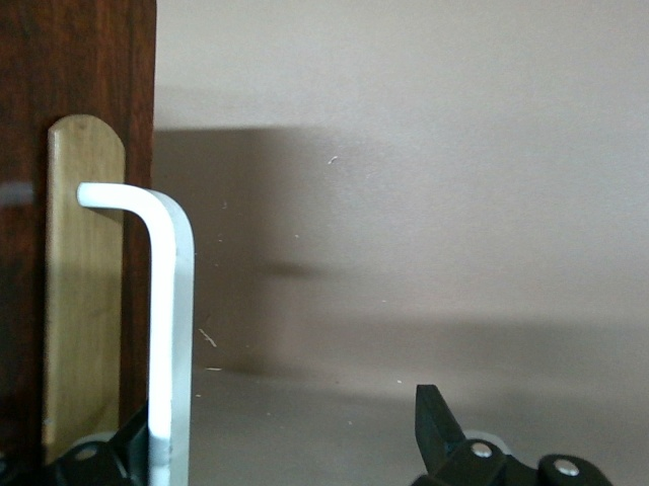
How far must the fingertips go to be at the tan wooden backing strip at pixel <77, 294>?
9.3cm
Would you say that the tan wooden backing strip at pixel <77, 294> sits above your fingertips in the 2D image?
yes
